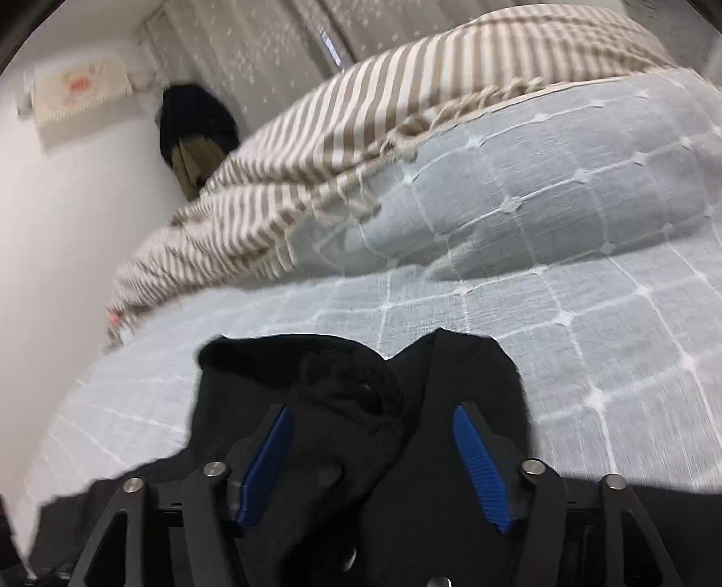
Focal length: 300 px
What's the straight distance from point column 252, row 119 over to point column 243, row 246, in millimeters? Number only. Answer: 1725
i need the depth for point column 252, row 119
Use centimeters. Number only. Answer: 163.5
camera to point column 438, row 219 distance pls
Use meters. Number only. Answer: 0.244
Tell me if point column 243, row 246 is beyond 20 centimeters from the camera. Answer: Yes
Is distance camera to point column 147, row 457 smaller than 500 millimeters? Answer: Yes
